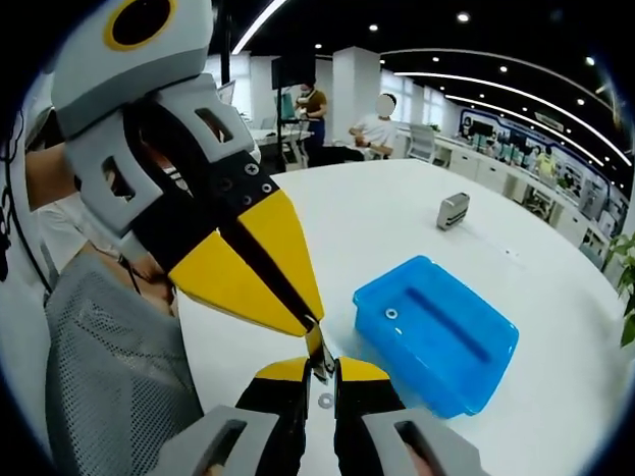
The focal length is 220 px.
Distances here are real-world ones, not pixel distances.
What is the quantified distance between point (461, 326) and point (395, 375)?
0.11 meters

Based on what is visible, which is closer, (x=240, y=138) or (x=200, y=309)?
(x=240, y=138)

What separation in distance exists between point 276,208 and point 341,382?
0.233 ft

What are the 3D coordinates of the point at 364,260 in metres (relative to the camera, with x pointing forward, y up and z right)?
(0.332, -0.035, 0.073)

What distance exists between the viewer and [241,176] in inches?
2.74

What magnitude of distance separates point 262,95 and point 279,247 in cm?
427.8

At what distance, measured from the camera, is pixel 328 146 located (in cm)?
211.6

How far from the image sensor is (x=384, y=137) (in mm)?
1862

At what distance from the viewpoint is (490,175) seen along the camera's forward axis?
1696 mm

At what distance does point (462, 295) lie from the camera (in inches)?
8.03

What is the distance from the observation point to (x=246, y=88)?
121.89 inches

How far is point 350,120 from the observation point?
309.9 cm

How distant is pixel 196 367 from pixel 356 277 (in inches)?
9.42

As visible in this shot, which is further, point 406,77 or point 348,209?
point 406,77

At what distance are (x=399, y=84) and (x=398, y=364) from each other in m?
5.33

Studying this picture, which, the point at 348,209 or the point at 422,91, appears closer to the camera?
the point at 348,209

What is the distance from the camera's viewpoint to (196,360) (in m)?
0.18

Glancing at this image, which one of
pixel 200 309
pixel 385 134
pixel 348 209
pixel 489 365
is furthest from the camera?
pixel 385 134

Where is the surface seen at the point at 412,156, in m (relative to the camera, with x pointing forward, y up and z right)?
(2.391, 1.040, 1.177)

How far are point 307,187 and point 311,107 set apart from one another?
6.282 ft

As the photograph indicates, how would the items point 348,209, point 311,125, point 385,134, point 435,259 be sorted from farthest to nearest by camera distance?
1. point 311,125
2. point 385,134
3. point 348,209
4. point 435,259

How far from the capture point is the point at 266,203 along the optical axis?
0.07 metres

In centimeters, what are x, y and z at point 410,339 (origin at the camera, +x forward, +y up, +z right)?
(20.6, -11.3, 10.4)
